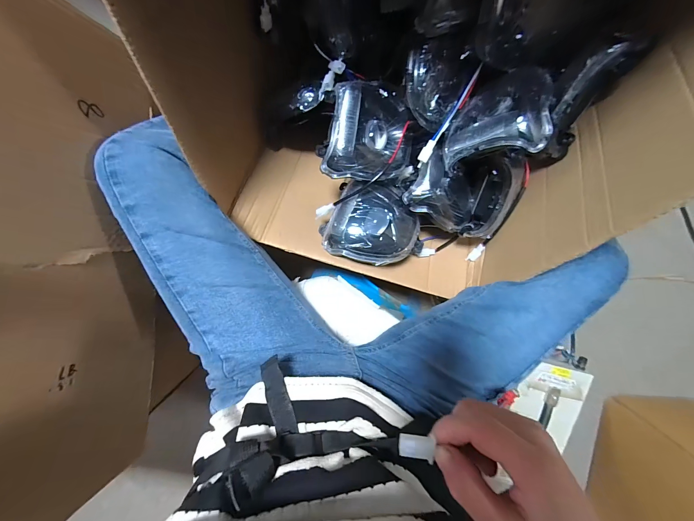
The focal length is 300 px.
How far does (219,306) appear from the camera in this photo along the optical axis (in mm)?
350

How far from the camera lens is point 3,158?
0.261m

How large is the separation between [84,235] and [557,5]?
1.927ft

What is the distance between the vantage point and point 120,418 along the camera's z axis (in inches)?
16.20

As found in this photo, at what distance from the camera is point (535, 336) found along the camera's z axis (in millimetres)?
360

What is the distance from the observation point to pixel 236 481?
0.728 feet

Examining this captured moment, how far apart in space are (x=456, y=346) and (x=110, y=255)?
1.466ft

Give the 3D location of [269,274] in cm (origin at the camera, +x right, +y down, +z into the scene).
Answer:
(-10.5, 1.9, 40.0)

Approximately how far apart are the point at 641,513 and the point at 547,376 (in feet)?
1.032

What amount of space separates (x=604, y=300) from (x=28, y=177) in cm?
61.6

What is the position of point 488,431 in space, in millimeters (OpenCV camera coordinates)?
(77, 93, 162)

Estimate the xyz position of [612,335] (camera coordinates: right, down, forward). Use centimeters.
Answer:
(101.1, 28.6, 112.6)

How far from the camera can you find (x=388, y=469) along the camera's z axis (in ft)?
0.793

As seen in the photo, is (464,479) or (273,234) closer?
(464,479)

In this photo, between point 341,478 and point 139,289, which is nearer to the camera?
point 341,478

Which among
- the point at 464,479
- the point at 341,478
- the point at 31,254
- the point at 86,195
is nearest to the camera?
the point at 464,479

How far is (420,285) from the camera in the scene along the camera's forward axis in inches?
18.74

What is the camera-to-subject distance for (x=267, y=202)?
0.477m

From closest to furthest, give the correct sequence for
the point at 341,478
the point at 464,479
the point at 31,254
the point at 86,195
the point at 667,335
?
1. the point at 464,479
2. the point at 341,478
3. the point at 31,254
4. the point at 86,195
5. the point at 667,335

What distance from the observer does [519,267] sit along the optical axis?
0.378 m

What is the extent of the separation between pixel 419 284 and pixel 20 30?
0.516 metres

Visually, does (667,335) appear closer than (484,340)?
No

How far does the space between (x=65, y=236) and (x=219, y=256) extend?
154mm
